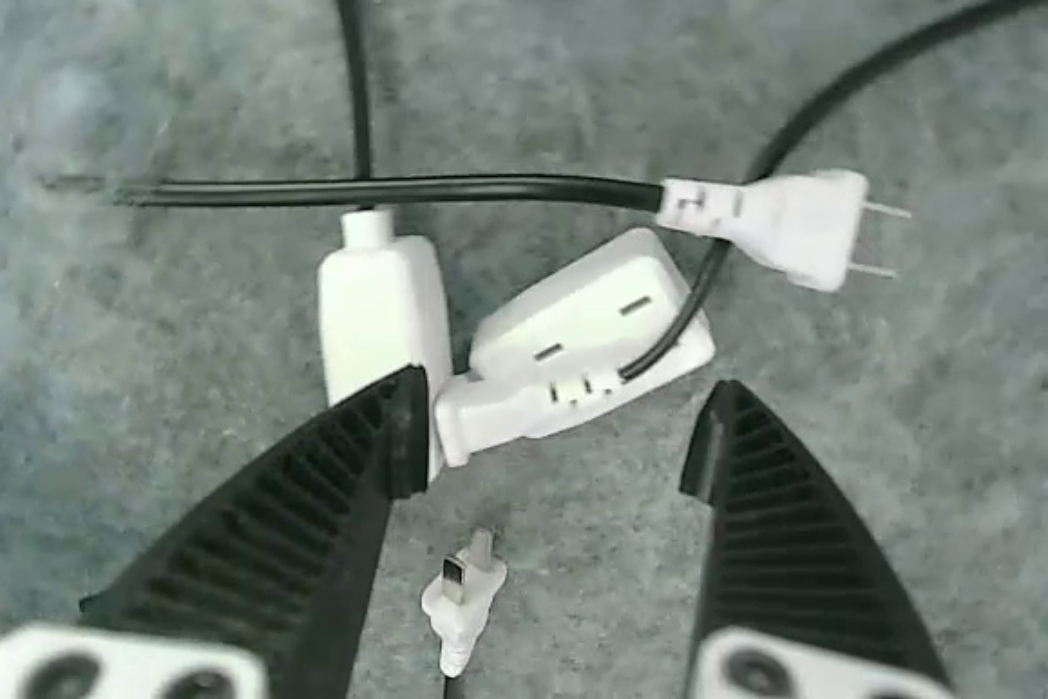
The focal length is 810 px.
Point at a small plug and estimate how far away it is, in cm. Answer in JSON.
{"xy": [455, 607], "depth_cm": 21.0}
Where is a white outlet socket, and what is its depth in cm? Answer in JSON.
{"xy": [600, 325], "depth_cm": 17.7}
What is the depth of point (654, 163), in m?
0.181
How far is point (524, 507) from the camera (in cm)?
22.0
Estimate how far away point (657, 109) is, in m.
0.176
